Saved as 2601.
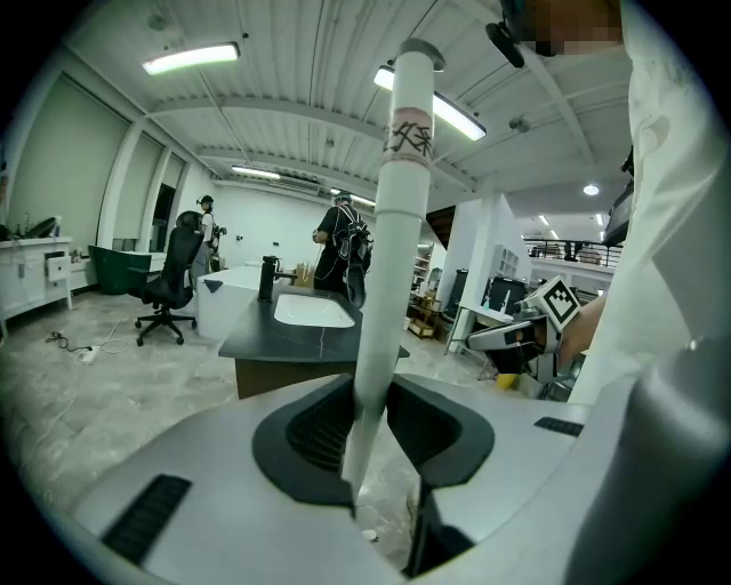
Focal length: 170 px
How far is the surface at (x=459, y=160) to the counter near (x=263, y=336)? 3.10 m
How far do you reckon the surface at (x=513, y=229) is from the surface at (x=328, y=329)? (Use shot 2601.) 5.18 m
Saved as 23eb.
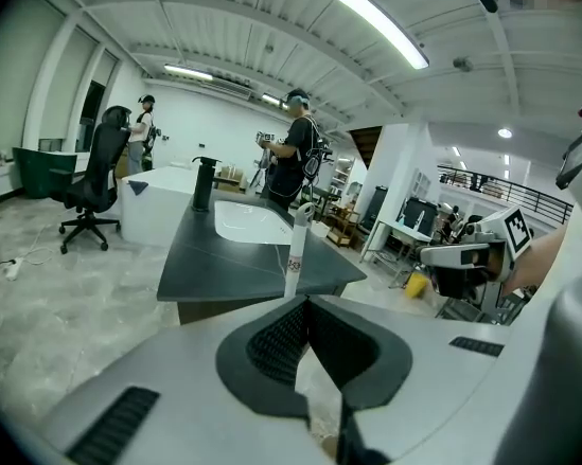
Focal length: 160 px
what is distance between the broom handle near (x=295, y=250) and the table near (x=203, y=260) 0.19 m
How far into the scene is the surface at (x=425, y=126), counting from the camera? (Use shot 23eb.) 1.81 m
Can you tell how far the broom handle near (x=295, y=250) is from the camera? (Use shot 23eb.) 0.26 m
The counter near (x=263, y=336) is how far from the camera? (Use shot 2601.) 0.38 m
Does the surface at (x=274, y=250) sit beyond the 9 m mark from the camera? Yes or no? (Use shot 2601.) no
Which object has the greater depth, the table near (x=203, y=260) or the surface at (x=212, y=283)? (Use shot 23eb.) the table near (x=203, y=260)
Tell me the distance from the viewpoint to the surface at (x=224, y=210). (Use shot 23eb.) 0.69 m
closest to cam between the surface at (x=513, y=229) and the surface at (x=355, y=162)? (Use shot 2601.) the surface at (x=355, y=162)
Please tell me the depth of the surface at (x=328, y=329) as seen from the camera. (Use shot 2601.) 0.52 m
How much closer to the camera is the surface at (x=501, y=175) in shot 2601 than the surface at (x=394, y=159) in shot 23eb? 0.93 m
